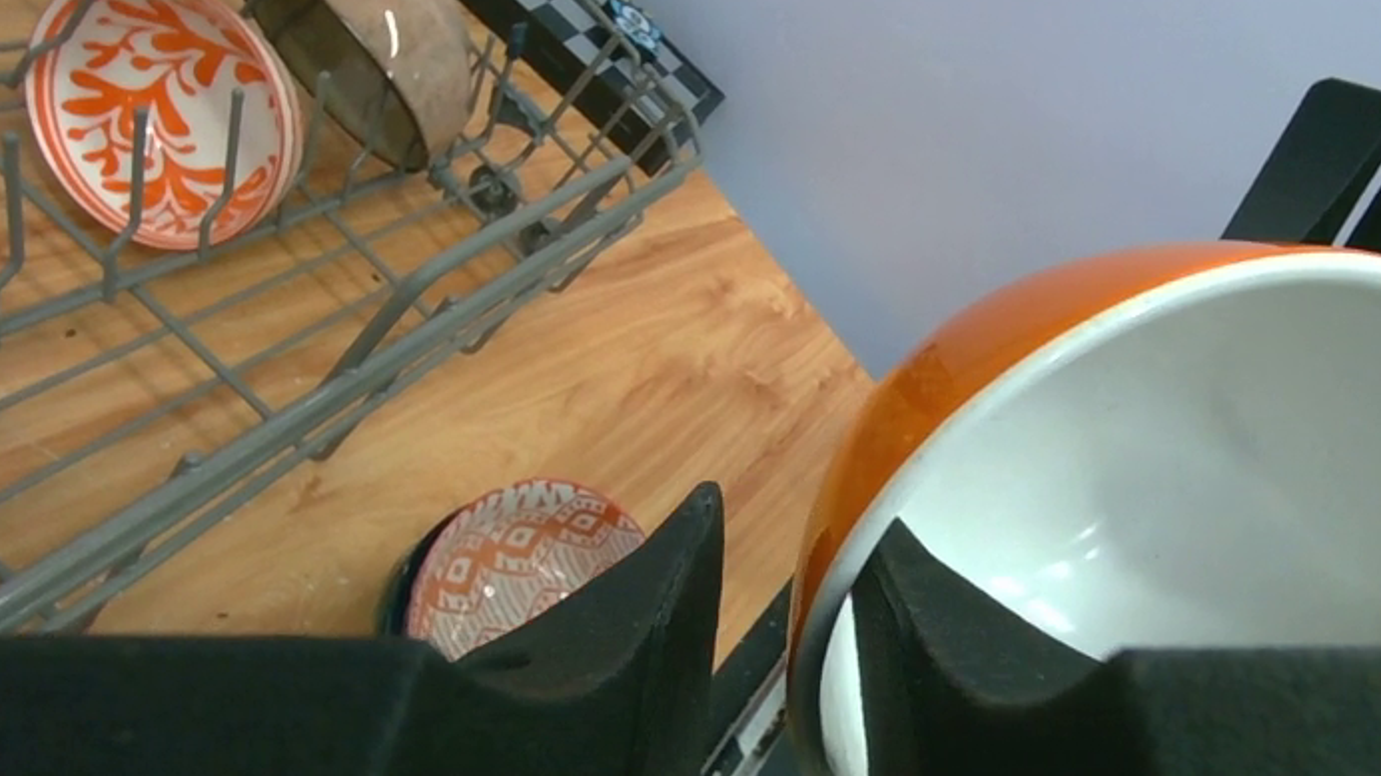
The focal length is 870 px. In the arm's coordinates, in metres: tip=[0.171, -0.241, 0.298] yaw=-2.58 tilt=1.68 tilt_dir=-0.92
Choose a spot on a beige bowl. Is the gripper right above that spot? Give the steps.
Beige bowl: at (352, 6)
Where the gripper would land: (783, 501)
Offset right in the image ≈ -0.144 m
Offset up in the image ≈ 0.304 m
Image right, in the arm's axes = (cos(yaw), sin(yaw)) = (cos(-2.58), sin(-2.58)) = (-0.846, -0.533)
Image up, in the arm's axes = (-sin(yaw), cos(yaw)) = (0.533, -0.846)
Move = offset right × image right + offset up × image up = -0.144 × (-0.846, -0.533) + 0.304 × (0.533, -0.846) = (0.284, -0.180) m
Goal = tip + move = (0.171, -0.241) + (0.284, -0.180) = (0.455, -0.421) m
Length of the move = √(0.284² + (-0.180)²) = 0.336 m
Lined up (within 0.02 m)? 0.336 ≥ 0.02, so no
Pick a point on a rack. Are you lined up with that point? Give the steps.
Rack: at (158, 374)
Where the gripper would land: (783, 501)
Offset right in the image ≈ -0.130 m
Offset up in the image ≈ 0.182 m
Image right, in the arm's axes = (cos(yaw), sin(yaw)) = (cos(-2.58), sin(-2.58)) = (-0.846, -0.533)
Image up, in the arm's axes = (-sin(yaw), cos(yaw)) = (0.533, -0.846)
Move = offset right × image right + offset up × image up = -0.130 × (-0.846, -0.533) + 0.182 × (0.533, -0.846) = (0.207, -0.085) m
Goal = tip + move = (0.171, -0.241) + (0.207, -0.085) = (0.378, -0.326) m
Length of the move = √(0.207² + (-0.085)²) = 0.224 m
Lined up (within 0.02 m)? 0.224 ≥ 0.02, so no
